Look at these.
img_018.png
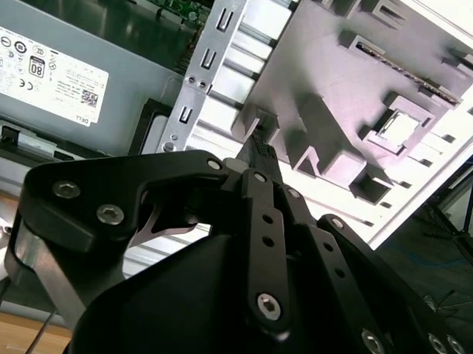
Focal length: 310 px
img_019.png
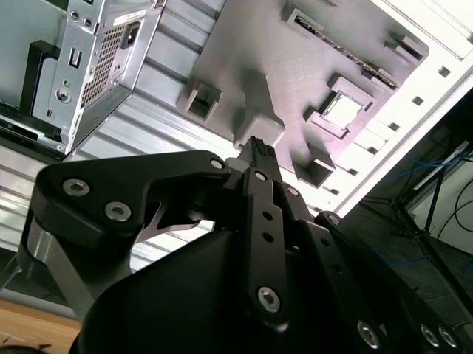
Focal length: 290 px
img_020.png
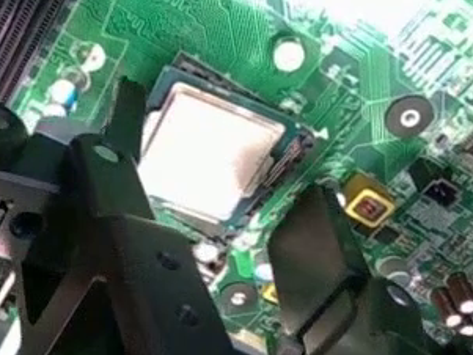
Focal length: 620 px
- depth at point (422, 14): 150 millimeters
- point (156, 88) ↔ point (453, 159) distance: 82 millimeters
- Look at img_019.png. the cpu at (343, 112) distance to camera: 345 millimeters
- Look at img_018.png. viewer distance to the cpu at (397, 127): 360 millimeters
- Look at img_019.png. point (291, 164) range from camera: 402 millimeters
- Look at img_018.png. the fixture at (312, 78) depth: 342 millimeters
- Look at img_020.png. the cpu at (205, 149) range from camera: 159 millimeters
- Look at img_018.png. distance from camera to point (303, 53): 327 millimeters
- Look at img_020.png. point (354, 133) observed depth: 166 millimeters
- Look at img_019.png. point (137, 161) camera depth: 96 millimeters
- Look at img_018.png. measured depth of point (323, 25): 313 millimeters
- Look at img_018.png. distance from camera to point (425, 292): 1910 millimeters
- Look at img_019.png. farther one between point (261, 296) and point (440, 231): Point (440, 231)
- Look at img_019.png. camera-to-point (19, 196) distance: 443 millimeters
